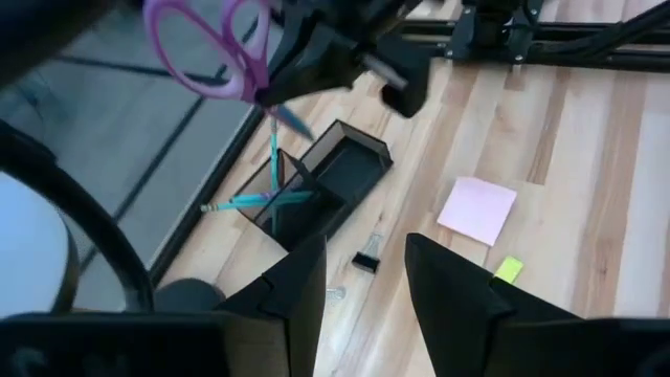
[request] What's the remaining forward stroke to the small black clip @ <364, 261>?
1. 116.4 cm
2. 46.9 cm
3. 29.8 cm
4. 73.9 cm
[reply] 3
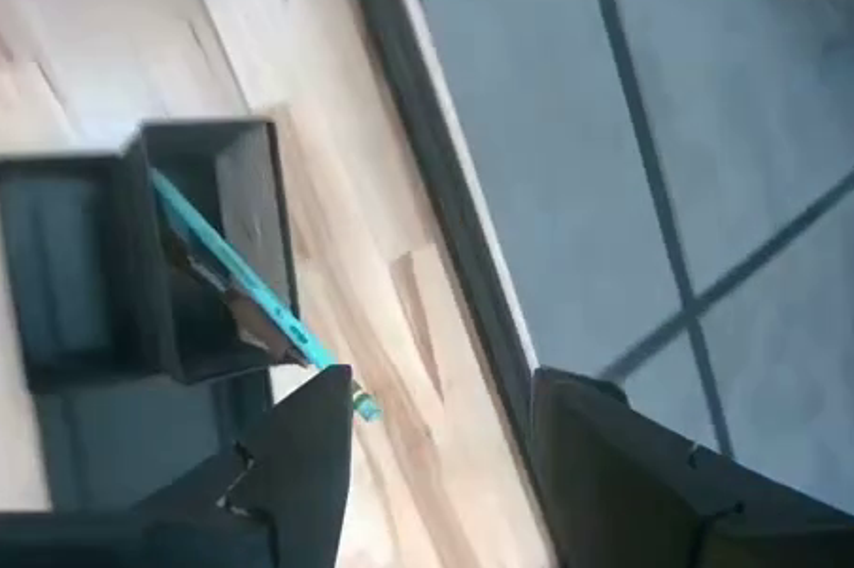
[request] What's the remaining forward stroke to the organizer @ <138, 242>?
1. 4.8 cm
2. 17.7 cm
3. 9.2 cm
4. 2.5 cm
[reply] 2
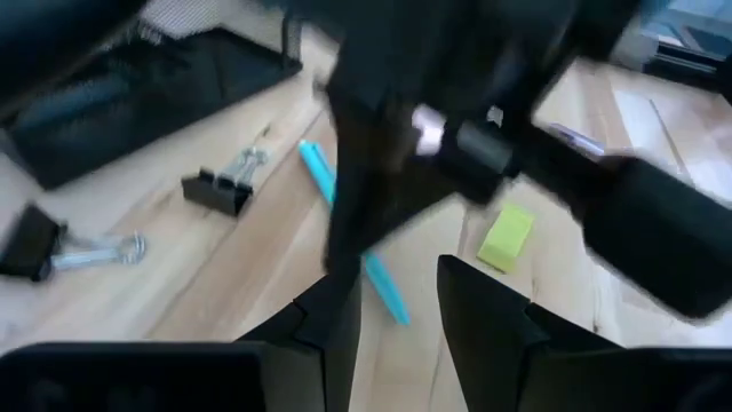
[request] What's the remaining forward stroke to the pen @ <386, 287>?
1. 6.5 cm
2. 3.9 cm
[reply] 1
